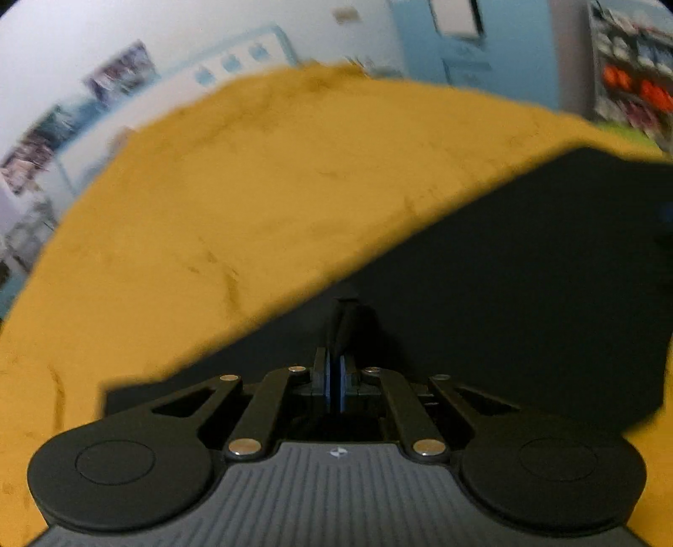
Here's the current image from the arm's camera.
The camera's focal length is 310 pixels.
### What's the distance from my viewpoint to the surface at column 375, row 202? Round it.
33 cm

### Depth of the surface at column 184, row 116 from the viewer? Round it.
104 cm

### distance from the surface at column 153, row 367 to the surface at column 254, row 28? Round it.
170 cm

### Depth reading at the surface at column 153, row 367? Round it.
26 cm

### The surface at column 182, row 117 closer than 60 cm to the lens?
no

